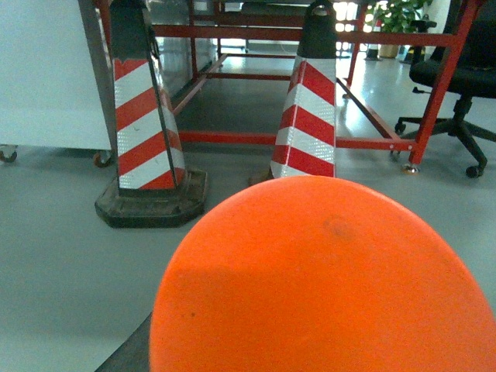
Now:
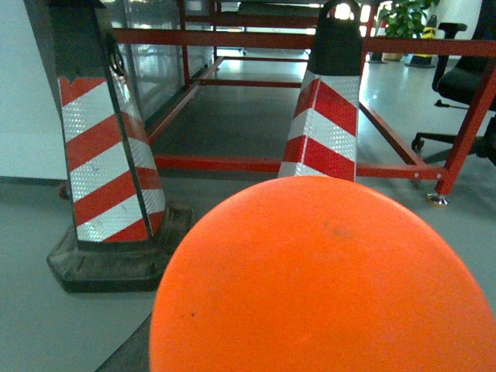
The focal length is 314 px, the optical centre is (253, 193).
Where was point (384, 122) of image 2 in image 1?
[370, 109]
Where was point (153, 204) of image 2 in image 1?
[177, 161]
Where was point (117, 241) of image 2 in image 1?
[150, 188]
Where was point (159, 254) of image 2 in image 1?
[182, 200]
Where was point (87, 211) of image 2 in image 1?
[129, 163]
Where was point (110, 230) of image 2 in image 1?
[145, 179]
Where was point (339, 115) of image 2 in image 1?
[321, 88]
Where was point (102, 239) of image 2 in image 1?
[139, 187]
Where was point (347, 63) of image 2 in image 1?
[328, 47]
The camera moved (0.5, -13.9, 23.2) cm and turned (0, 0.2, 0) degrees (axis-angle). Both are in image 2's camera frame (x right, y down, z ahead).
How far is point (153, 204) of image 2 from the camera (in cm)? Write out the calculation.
Match in image 1: (177, 161)
Lens distortion: small
Corrected for the turn = (177, 161) rotated by (0, -0.2, 0) degrees = (176, 161)
Parallax in y = 161 - 204 = -43 px
Pixels from centre = 161 - 193 = -32 px
Depth = (focal length × move down - pixels from centre × move ahead) / parallax = (314 × (-13.9) - (-32) × 23.2) / (-43) = (-4364.6 - (-742.4)) / (-43) = -3622.2 / (-43) = 84.2 cm
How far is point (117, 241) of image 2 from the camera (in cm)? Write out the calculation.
Match in image 1: (150, 188)
Lens distortion: small
Corrected for the turn = (150, 188) rotated by (0, -0.2, 0) degrees = (149, 188)
Parallax in y = 188 - 241 = -53 px
Pixels from centre = 188 - 193 = -5 px
Depth = (focal length × move down - pixels from centre × move ahead) / parallax = (314 × (-13.9) - (-5) × 23.2) / (-53) = (-4364.6 - (-116)) / (-53) = -4248.6 / (-53) = 80.2 cm
